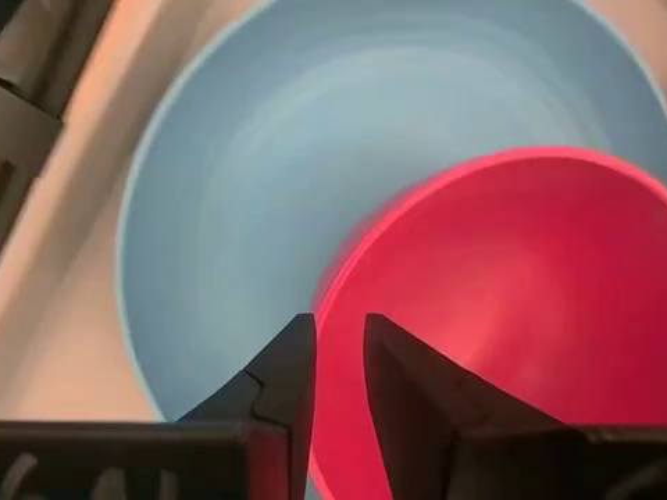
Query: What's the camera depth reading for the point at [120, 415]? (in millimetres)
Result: 203 mm
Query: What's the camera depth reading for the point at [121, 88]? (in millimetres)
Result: 160 mm
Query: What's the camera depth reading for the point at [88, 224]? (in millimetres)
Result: 182 mm
